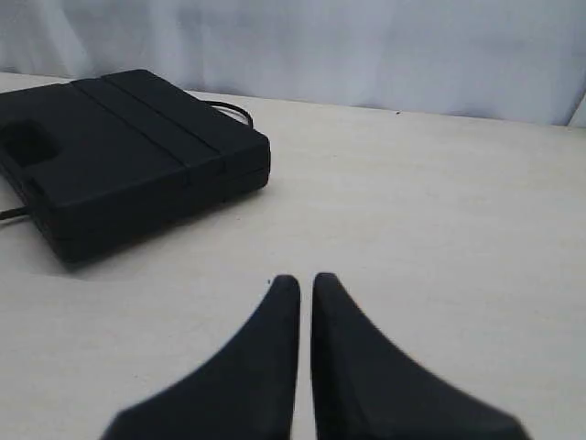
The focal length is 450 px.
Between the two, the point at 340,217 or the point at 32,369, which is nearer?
the point at 32,369

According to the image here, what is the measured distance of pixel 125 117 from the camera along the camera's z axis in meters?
0.475

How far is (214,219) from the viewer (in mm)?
445

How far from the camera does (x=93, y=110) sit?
48.6 cm

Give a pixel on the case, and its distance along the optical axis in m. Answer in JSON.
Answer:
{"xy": [120, 156], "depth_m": 0.408}

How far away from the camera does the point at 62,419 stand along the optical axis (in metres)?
0.274

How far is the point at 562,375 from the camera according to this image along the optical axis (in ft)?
1.079

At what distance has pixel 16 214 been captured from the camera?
0.416 metres

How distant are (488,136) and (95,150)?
527mm

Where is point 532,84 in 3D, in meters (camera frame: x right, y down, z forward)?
(0.355, -0.173, 0.674)

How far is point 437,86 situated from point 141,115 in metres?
0.437

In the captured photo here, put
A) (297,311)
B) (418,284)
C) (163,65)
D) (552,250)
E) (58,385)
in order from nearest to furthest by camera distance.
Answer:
1. (297,311)
2. (58,385)
3. (418,284)
4. (552,250)
5. (163,65)

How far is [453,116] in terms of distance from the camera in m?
0.711

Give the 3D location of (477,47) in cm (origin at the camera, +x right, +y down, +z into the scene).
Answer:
(26.3, -21.9, 64.7)

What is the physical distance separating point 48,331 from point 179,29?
0.483m

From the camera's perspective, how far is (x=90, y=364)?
0.307 meters

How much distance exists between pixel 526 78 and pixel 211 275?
55.7cm

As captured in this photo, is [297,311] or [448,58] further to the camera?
[448,58]
